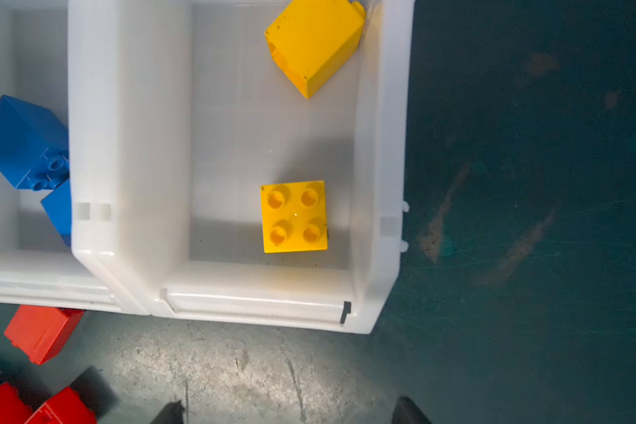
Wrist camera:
If the picture were mirrored top-to-bottom, would the yellow brick at pixel (293, 202) then sit nearer the top edge than the blue lego at pixel (21, 135)? Return JSON.
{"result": "yes"}
A tool is carried from the blue lego at pixel (21, 135) straight over to the yellow brick at pixel (293, 202). Does it head right or left in the picture? Return JSON.
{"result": "right"}
If you crop this photo a little at a time from the bottom edge, which of the yellow brick at pixel (293, 202) or the blue lego at pixel (21, 135) gets cut off first? Return JSON.
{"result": "the yellow brick"}
In the camera image, which one lacks the other on its left side: the yellow brick at pixel (293, 202) or the blue lego at pixel (21, 135)? Return JSON.
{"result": "the blue lego"}
